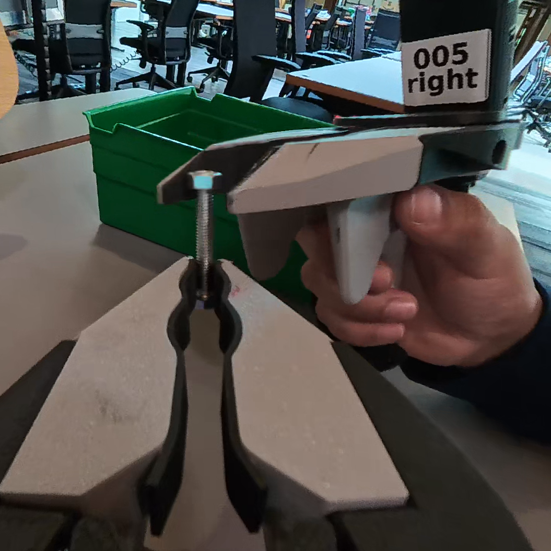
Query: Between the green bin seen at column 140, row 148 and the point at column 329, row 176, which is nearer the lens?
Result: The point at column 329, row 176 sits closer.
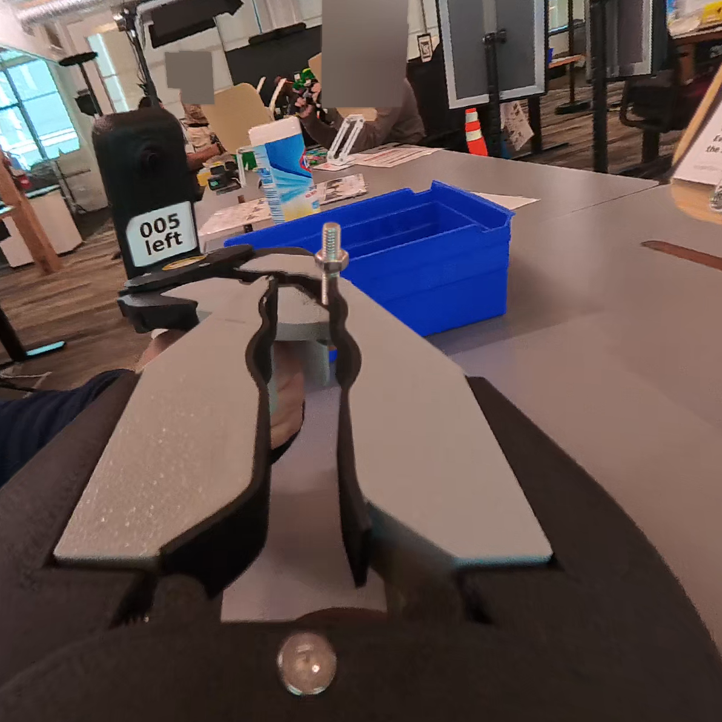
Query: Between the blue bin seen at column 416, row 255 and the point at column 467, row 591, which is nearer the lens?
Result: The point at column 467, row 591 sits closer.
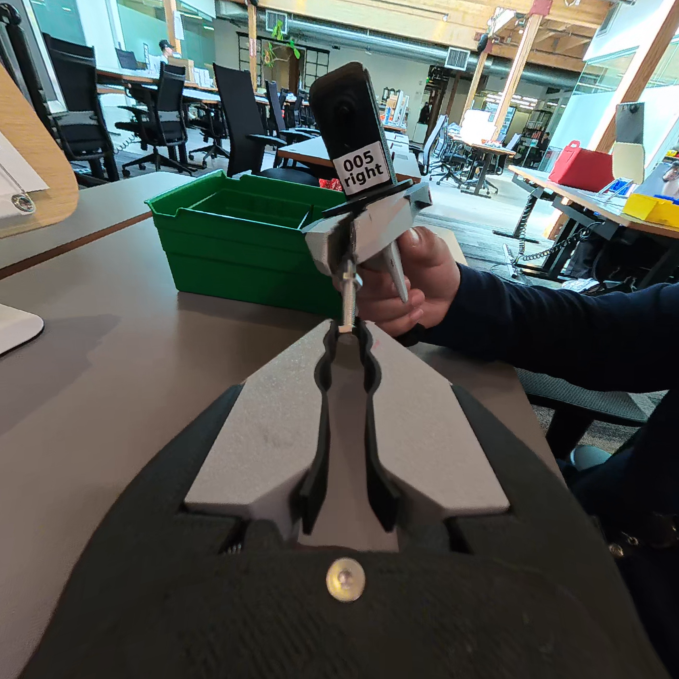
Query: Between the point at column 663, row 263 and the tabletop seen at column 109, row 368, which is nearer the lens?
Result: The tabletop seen at column 109, row 368 sits closer.
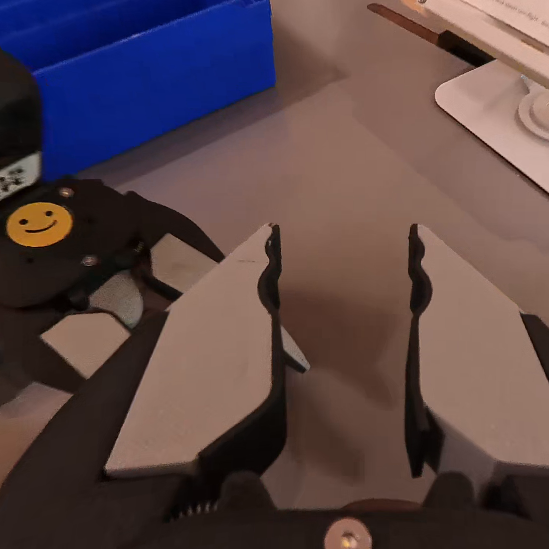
Query: Between the point at column 123, row 13 and the point at column 292, row 365, which is nearer the lens?
Result: The point at column 292, row 365 sits closer.
